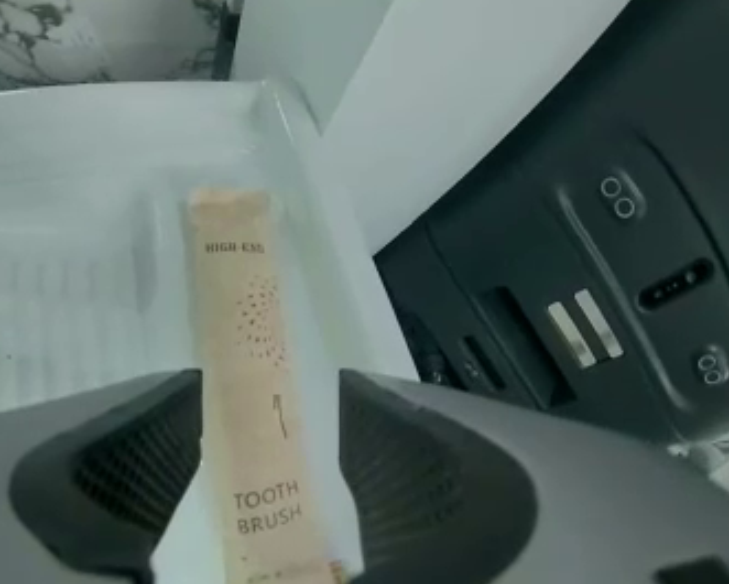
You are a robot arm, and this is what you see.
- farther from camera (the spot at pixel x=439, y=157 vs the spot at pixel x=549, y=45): the spot at pixel x=439, y=157
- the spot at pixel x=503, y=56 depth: 21.0cm
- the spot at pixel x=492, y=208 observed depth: 43.0cm
